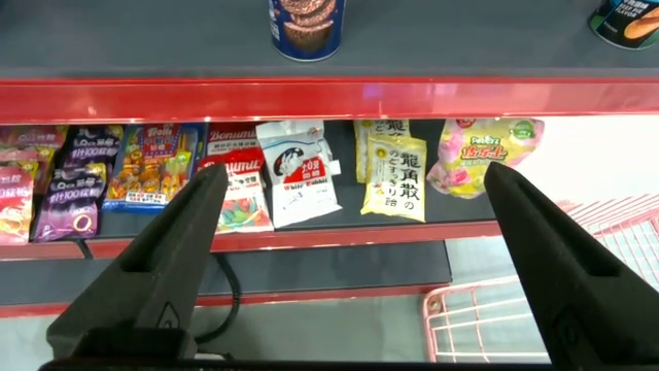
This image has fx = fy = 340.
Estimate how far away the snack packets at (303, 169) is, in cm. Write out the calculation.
Real size ≈ 14.5 cm
Edges: (270, 175), (338, 164)
Size in pixels = √((338 - 270)² + (175 - 164)²) = 69 px
Depth = focal length · real size / size in pixels = 340 · 14.5 / 69 = 71.4 cm
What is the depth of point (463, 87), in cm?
32.9
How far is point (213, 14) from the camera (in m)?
0.343
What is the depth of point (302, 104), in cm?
31.9
